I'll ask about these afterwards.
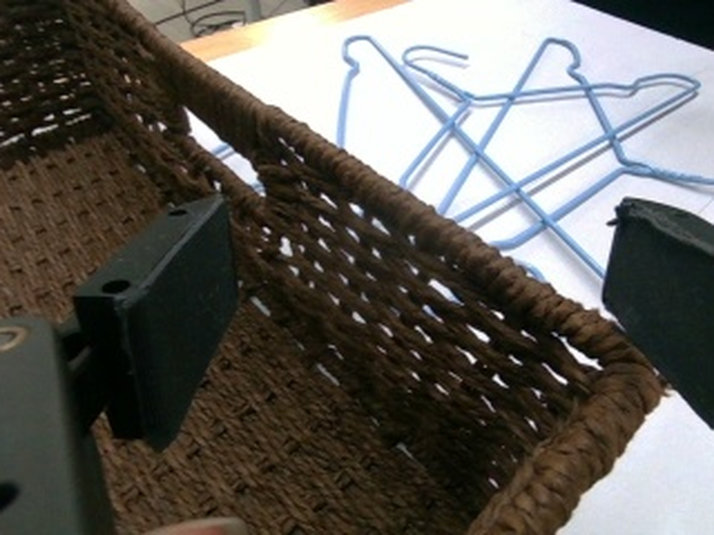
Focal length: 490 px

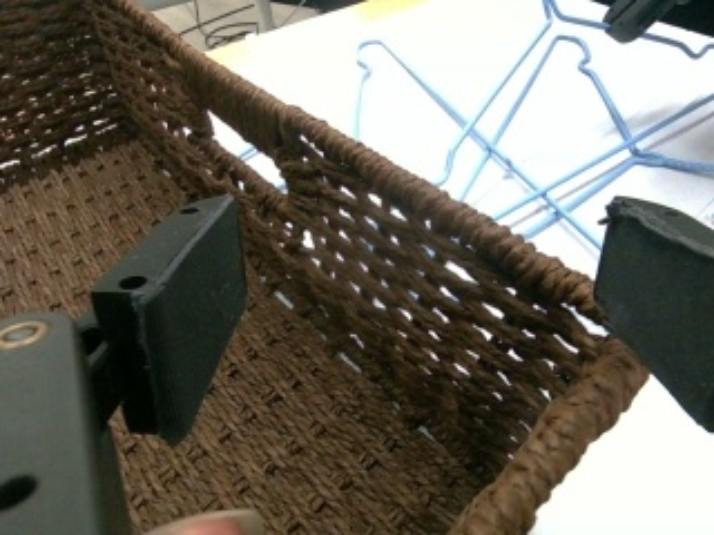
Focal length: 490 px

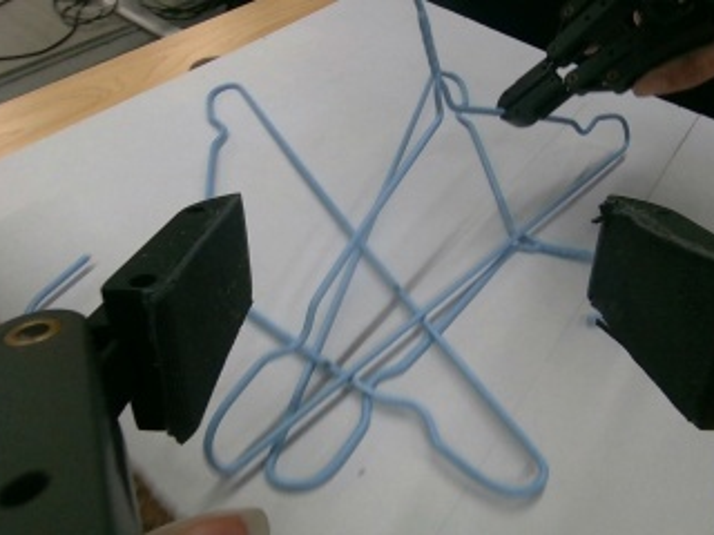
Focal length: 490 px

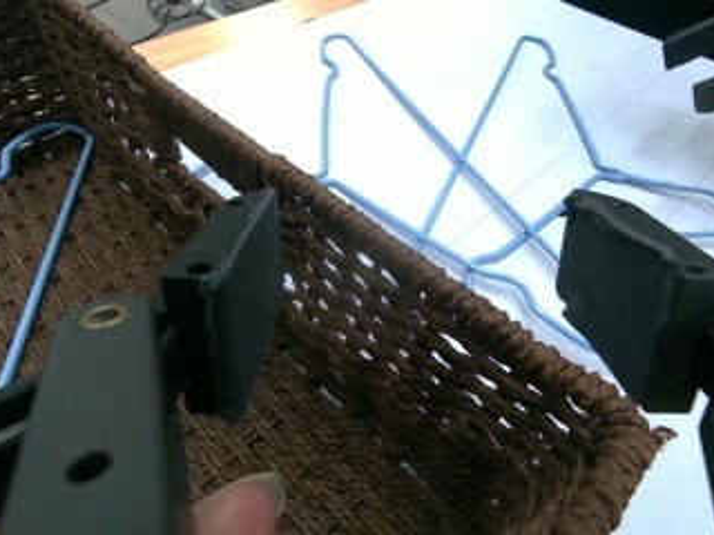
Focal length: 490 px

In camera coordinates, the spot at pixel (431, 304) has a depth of 0.145 meters.
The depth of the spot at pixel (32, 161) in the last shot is 0.337 meters.
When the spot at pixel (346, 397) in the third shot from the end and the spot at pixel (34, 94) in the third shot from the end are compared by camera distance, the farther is the spot at pixel (34, 94) in the third shot from the end.
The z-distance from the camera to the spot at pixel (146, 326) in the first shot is 0.071 meters.
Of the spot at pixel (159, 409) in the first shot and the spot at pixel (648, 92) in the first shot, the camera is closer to the spot at pixel (159, 409) in the first shot.
